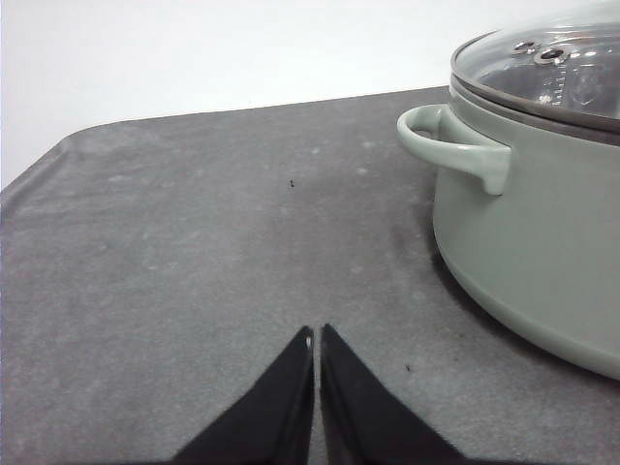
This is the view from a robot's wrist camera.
bare table (x, y) - [194, 251]
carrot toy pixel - carrot toy not found
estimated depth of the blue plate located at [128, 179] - no blue plate in this image
